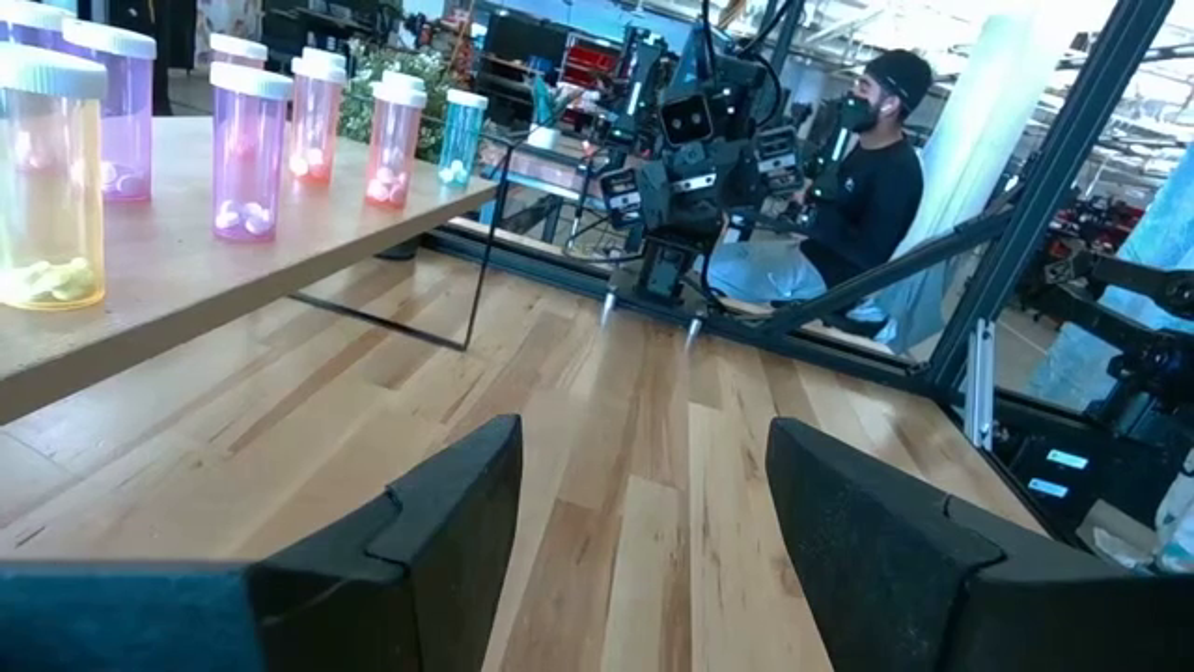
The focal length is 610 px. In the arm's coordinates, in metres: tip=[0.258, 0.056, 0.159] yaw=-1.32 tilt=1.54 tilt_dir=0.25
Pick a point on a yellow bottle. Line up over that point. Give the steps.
Yellow bottle: pixel (51, 83)
Where the gripper would land: below the image
Gap right in the image ~ -0.146 m
Gap up in the image ~ 0.052 m
Image right, in the arm's axes = (cos(yaw), sin(yaw)) = (cos(-1.32), sin(-1.32)) = (0.248, -0.969)
Image up, in the arm's axes = (-sin(yaw), cos(yaw)) = (0.969, 0.248)
Move = gap right * image right + gap up * image up = -0.146 * (0.248, -0.969) + 0.052 * (0.969, 0.248) = (0.014, 0.154) m
New position = tip + move = (0.258, 0.056) + (0.014, 0.154) = (0.272, 0.210) m
Length of the move = sqrt(0.014**2 + 0.154**2) = 0.155 m
Lined up to begin with (within 0.02 m)? 0.155 >= 0.02, so no
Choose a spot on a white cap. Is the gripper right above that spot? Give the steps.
White cap: pixel (247, 81)
Where the gripper would land: below the image
Gap right in the image ~ -0.146 m
Gap up in the image ~ 0.134 m
Image right, in the arm's axes = (cos(yaw), sin(yaw)) = (cos(-1.32), sin(-1.32)) = (0.248, -0.969)
Image up, in the arm's axes = (-sin(yaw), cos(yaw)) = (0.969, 0.248)
Move = gap right * image right + gap up * image up = -0.146 * (0.248, -0.969) + 0.134 * (0.969, 0.248) = (0.094, 0.175) m
New position = tip + move = (0.258, 0.056) + (0.094, 0.175) = (0.352, 0.231) m
Length of the move = sqrt(0.094**2 + 0.175**2) = 0.199 m
Lined up (within 0.02 m)? 0.199 >= 0.02, so no
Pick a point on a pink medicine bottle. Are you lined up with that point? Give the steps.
Pink medicine bottle: pixel (400, 101)
Where the gripper would land: below the image
Gap right in the image ~ -0.125 m
Gap up in the image ~ 0.236 m
Image right, in the arm's axes = (cos(yaw), sin(yaw)) = (cos(-1.32), sin(-1.32)) = (0.248, -0.969)
Image up, in the arm's axes = (-sin(yaw), cos(yaw)) = (0.969, 0.248)
Move = gap right * image right + gap up * image up = -0.125 * (0.248, -0.969) + 0.236 * (0.969, 0.248) = (0.198, 0.180) m
New position = tip + move = (0.258, 0.056) + (0.198, 0.180) = (0.456, 0.236) m
Length of the move = sqrt(0.198**2 + 0.180**2) = 0.268 m
Lined up (within 0.02 m)? 0.268 >= 0.02, so no
